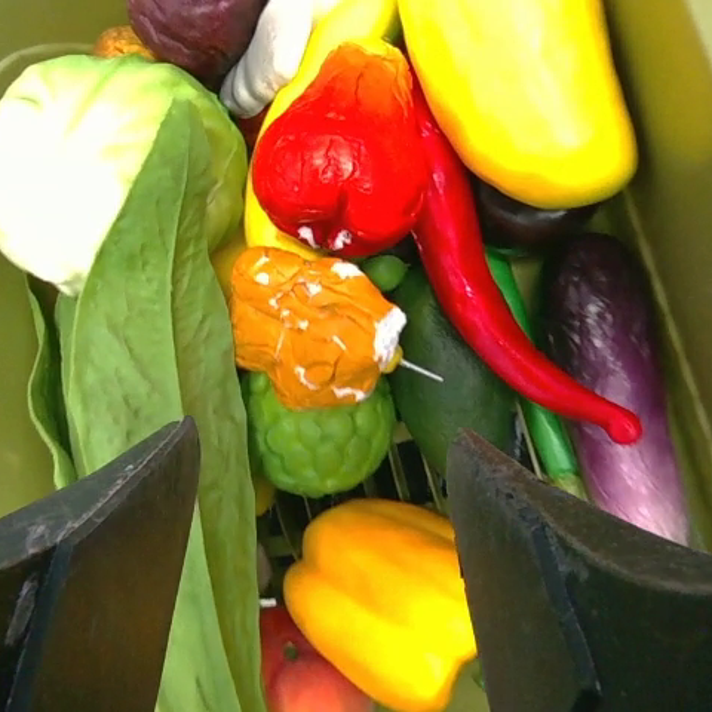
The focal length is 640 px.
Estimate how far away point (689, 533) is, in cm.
24.7
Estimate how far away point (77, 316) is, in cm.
21.6
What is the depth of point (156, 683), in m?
0.120
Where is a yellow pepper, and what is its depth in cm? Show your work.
Pixel: (537, 126)
Edges: (434, 117), (614, 73)
Apparent span = sqrt((614 - 434)**2 + (117 - 73)**2) = 185 px
Real span ~ 5.7 cm
Distance from the camera = focal length * real span / apparent span = 640 * 5.7 / 185 = 19.7 cm
